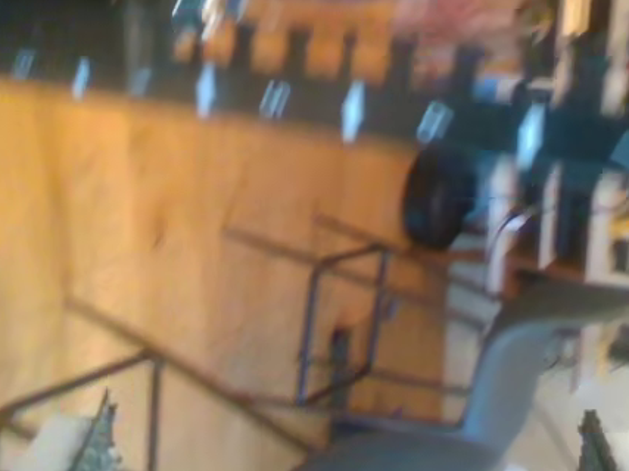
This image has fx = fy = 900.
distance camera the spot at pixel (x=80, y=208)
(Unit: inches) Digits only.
65.1
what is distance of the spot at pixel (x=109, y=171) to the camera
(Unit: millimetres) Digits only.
1695
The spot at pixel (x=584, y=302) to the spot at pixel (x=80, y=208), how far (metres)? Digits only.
0.977
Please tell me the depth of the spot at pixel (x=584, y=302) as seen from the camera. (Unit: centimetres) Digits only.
175.3
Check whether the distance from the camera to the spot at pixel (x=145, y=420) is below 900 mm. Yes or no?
no
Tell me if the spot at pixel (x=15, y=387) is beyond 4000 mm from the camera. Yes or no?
no
